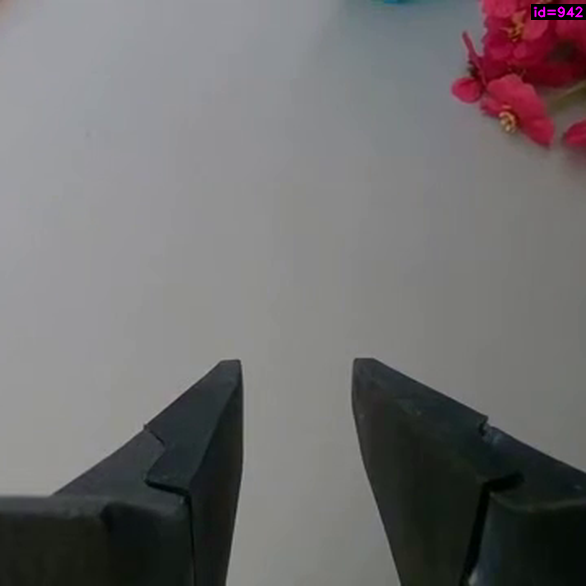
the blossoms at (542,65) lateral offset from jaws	Right: 125 mm.
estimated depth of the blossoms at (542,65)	237 mm.
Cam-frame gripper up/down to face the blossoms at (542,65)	Up.
